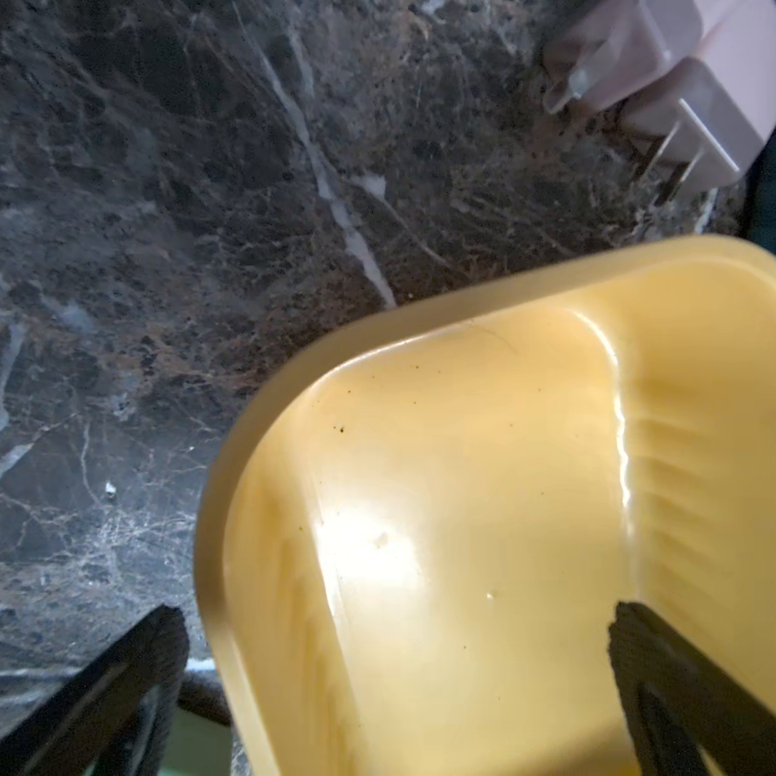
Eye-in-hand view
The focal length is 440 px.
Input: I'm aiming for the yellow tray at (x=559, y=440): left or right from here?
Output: right
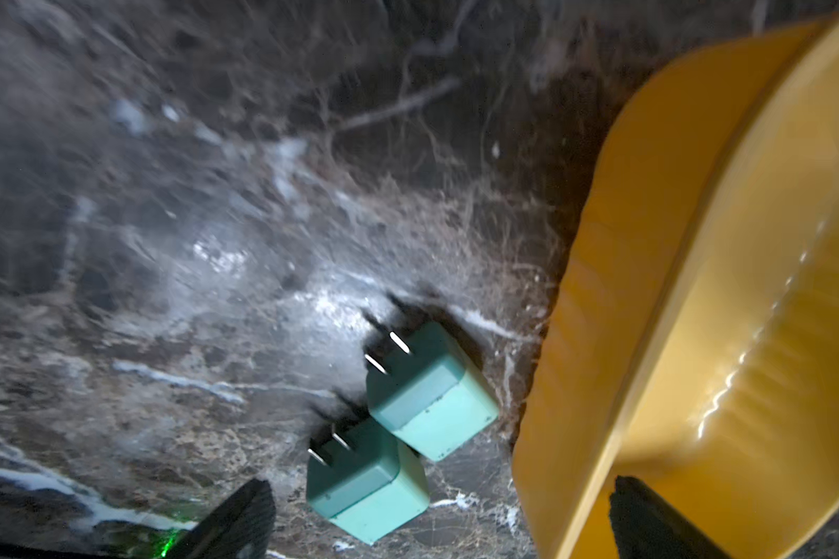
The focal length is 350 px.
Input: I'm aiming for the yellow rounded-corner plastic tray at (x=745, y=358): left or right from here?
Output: right
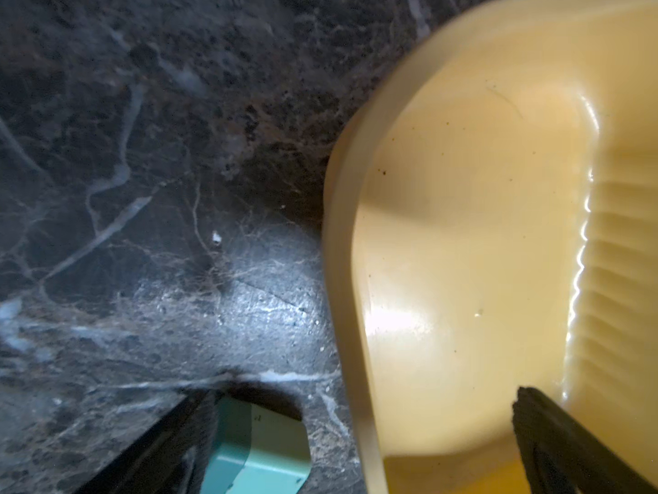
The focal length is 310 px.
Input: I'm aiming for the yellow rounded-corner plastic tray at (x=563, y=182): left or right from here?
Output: right
